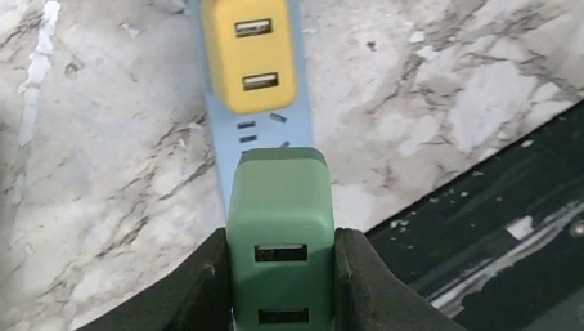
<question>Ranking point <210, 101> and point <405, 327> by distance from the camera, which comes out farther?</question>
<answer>point <210, 101></answer>
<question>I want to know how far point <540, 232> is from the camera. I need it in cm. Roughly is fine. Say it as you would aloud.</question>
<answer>thirty-four centimetres</answer>
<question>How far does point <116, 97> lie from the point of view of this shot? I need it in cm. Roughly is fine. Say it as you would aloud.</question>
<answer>twenty-five centimetres</answer>
